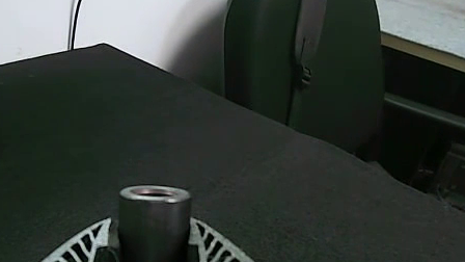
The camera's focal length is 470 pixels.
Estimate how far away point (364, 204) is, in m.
0.393
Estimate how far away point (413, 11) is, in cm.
147.2
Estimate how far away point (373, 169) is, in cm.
44.2
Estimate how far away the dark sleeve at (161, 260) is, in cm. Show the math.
True size ≈ 1.8 cm
Edge pixels: (120, 260), (186, 260)
Size in the image = 186 - 120 = 66 px
Distance = focal length · true size / size in the image = 470 · 1.8 / 66 = 12.8 cm
